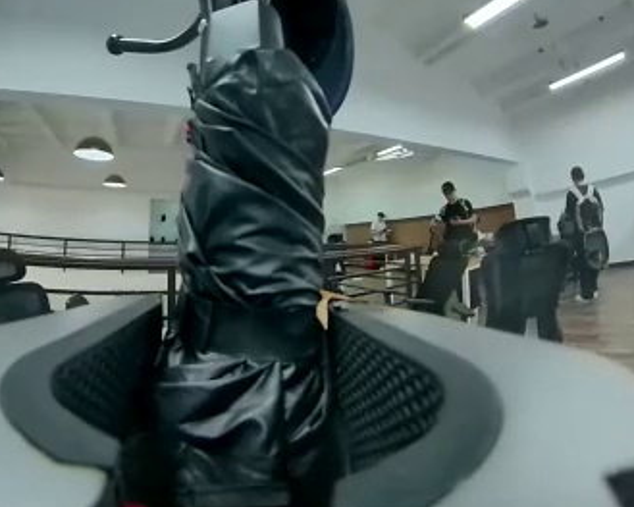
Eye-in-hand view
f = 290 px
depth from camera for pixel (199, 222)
0.3 ft
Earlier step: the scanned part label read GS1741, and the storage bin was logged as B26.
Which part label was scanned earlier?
GS1741
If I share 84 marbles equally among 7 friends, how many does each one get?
Each friend gets 12 marbles, because 84 divided by 7 is 12.
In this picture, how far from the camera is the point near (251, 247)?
0.3 ft
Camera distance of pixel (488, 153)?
13.8 ft
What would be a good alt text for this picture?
A column wrapped in shiny black material stands in front of the camera in a bright, spacious room with a few people in the background.
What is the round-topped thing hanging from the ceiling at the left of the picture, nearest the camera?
A dome-shaped pendant lamp
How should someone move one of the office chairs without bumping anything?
Hold it by the backrest and roll or slide it slowly, checking that the way is clear.
